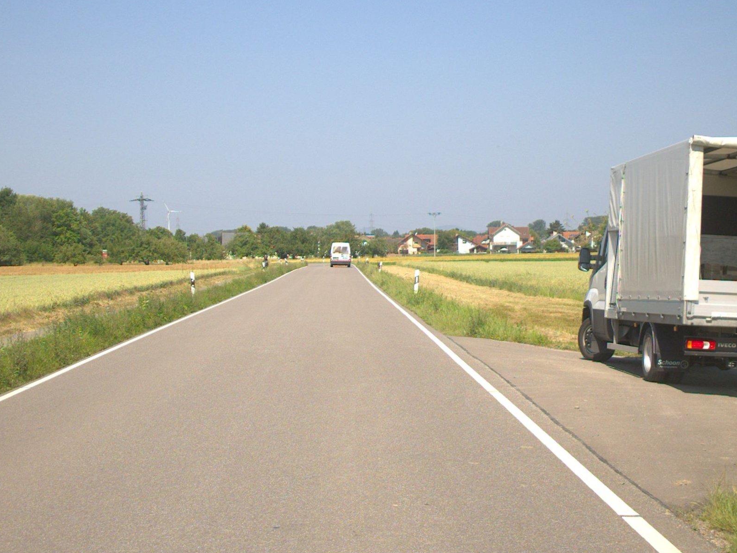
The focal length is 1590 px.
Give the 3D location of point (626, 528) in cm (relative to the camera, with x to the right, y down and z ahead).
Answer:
(143, 139, 887)

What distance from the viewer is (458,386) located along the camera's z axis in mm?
17562

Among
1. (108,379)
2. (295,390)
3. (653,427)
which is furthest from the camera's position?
(108,379)

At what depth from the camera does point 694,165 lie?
1824cm

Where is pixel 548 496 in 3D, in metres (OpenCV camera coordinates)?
(1.12, 1.36, 9.88)

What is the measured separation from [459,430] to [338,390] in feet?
12.2

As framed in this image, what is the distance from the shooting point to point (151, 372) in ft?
65.8

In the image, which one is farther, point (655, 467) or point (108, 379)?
point (108, 379)

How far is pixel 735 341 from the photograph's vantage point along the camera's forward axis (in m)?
18.0

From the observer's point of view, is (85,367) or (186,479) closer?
(186,479)

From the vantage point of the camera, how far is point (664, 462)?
38.1ft

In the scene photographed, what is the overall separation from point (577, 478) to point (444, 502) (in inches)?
55.8

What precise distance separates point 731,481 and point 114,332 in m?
18.4

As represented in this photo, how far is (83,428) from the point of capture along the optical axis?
13983 millimetres

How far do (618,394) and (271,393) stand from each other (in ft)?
12.4

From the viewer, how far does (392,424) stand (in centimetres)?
1391

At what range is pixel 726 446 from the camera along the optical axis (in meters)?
12.9

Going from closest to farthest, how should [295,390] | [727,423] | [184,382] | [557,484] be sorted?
[557,484] → [727,423] → [295,390] → [184,382]

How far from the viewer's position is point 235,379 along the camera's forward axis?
18922mm

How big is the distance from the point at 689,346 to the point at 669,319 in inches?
17.0

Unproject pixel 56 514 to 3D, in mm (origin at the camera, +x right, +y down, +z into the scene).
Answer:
(-1823, 1383, 9271)

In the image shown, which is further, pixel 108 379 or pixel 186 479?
pixel 108 379

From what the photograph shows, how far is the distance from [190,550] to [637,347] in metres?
13.8
